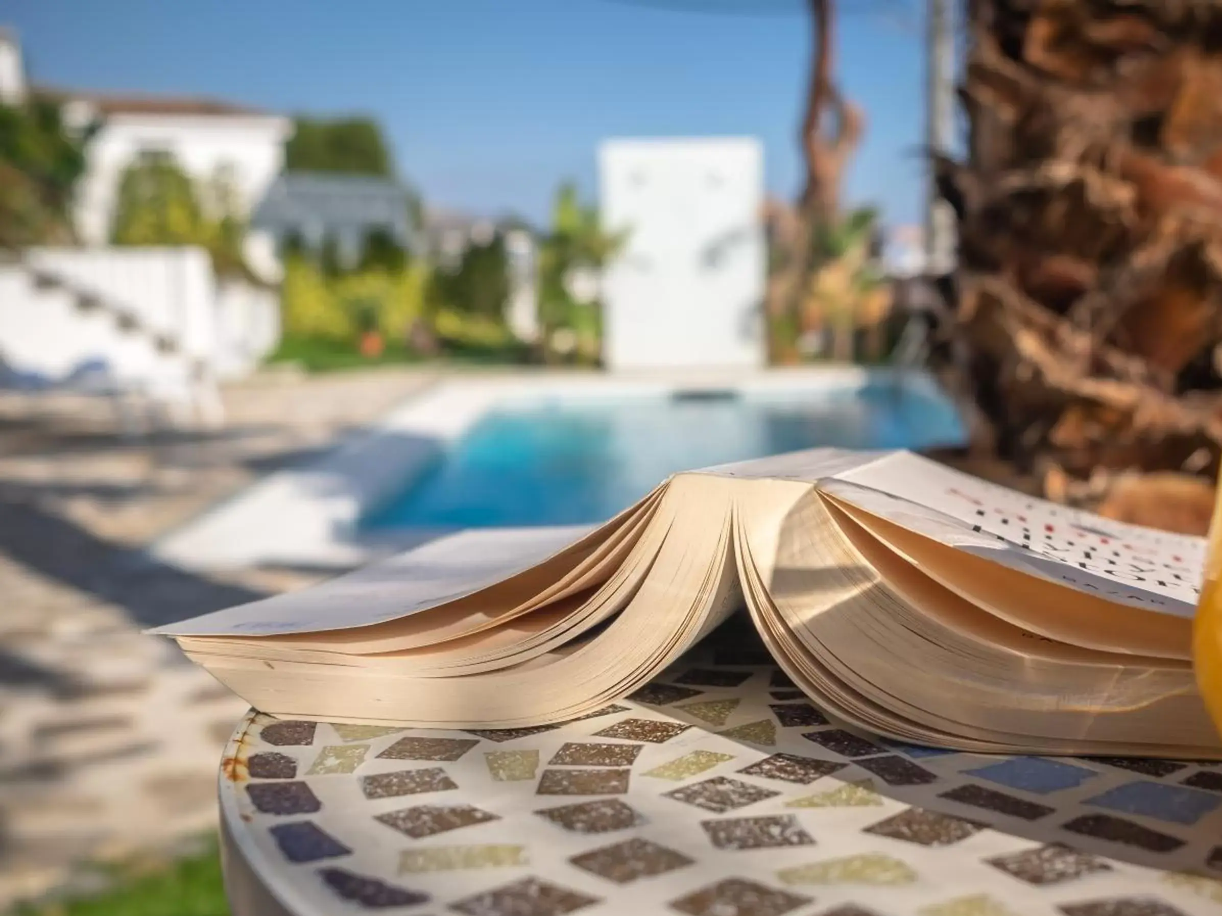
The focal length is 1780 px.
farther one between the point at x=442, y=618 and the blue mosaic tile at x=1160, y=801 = point at x=442, y=618
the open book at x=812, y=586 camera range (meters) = 0.361
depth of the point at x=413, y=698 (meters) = 0.378
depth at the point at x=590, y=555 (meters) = 0.372
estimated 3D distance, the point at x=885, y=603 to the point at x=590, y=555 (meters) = 0.063
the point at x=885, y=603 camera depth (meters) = 0.359
